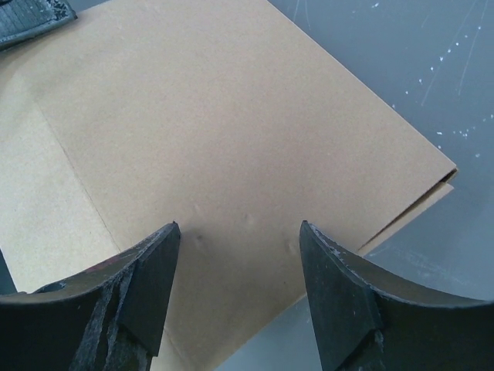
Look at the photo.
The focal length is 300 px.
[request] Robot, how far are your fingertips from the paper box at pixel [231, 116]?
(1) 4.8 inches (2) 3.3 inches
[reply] 2
